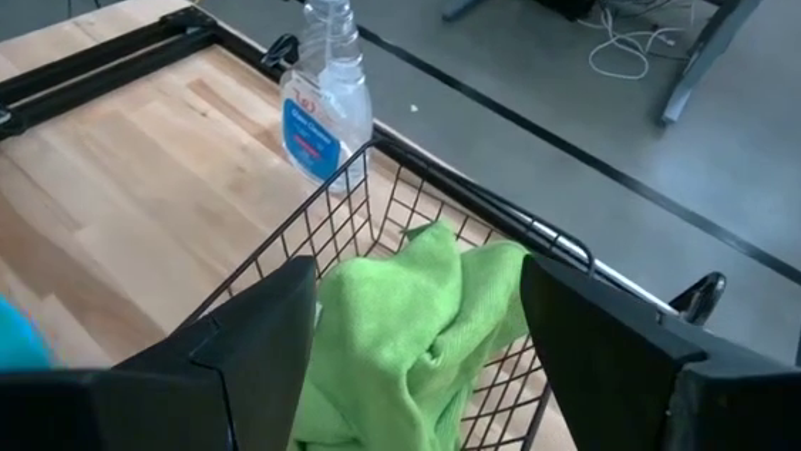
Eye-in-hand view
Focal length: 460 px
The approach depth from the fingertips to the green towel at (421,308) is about 18 cm.
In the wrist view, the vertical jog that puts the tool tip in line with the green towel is 13 cm down.
